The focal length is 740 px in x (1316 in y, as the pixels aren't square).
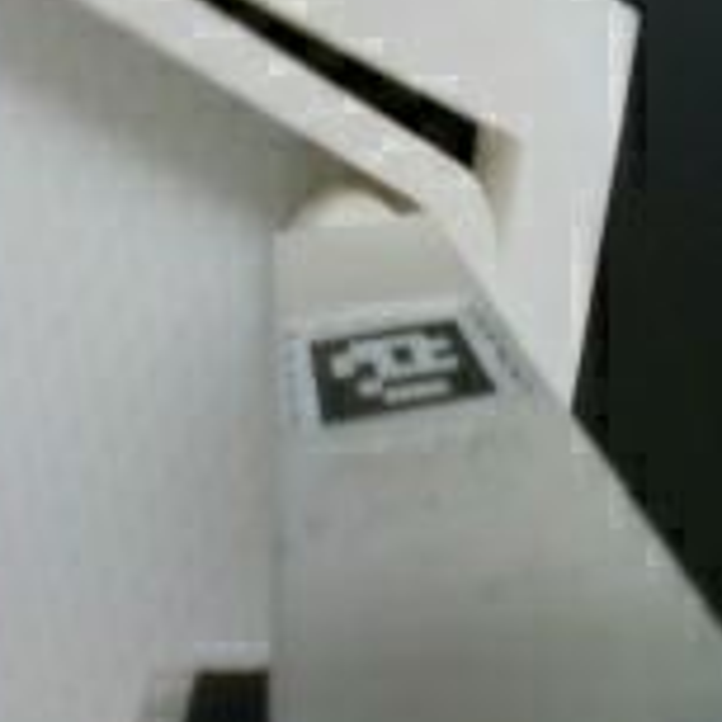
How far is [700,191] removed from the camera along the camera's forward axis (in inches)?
7.23

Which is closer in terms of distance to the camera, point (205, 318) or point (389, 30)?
point (389, 30)

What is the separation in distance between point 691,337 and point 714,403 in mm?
13

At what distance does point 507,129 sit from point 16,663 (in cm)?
12.4

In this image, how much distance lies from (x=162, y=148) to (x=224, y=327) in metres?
0.025

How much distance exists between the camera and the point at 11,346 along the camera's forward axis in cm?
16.0

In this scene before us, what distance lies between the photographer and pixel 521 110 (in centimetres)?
14.6

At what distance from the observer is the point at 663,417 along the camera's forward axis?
0.623 feet

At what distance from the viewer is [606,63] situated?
14.7cm

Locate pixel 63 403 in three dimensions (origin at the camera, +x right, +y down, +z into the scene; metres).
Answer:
(-0.064, 0.005, 0.163)

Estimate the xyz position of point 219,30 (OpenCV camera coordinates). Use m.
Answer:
(-0.026, -0.034, 0.136)

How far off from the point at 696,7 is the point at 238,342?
11.8cm

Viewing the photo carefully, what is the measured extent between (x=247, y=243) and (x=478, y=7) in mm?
58

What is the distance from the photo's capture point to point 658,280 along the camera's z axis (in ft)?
0.607

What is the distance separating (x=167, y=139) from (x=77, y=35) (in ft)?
0.068

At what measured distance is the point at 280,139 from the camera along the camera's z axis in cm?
16.2

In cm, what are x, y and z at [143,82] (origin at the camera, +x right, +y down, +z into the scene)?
(-4.5, -3.3, 15.7)

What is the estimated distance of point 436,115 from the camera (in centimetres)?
16.7

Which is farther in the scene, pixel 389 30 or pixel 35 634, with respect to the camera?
pixel 35 634

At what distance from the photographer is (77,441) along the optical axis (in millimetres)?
165
